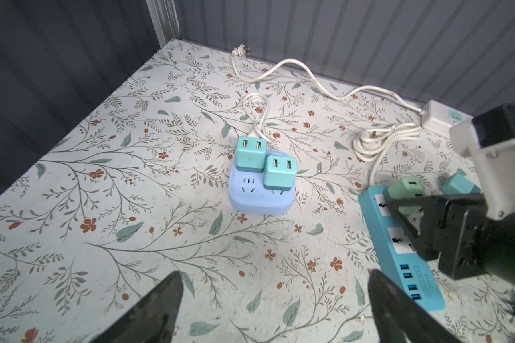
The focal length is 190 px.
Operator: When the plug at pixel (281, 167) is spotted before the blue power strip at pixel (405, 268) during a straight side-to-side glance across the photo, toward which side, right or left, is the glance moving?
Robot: right
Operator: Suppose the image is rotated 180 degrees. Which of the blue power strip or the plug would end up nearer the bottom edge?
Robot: the plug
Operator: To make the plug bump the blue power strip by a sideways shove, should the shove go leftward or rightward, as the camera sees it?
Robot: rightward
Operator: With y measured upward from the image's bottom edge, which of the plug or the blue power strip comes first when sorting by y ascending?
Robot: the blue power strip
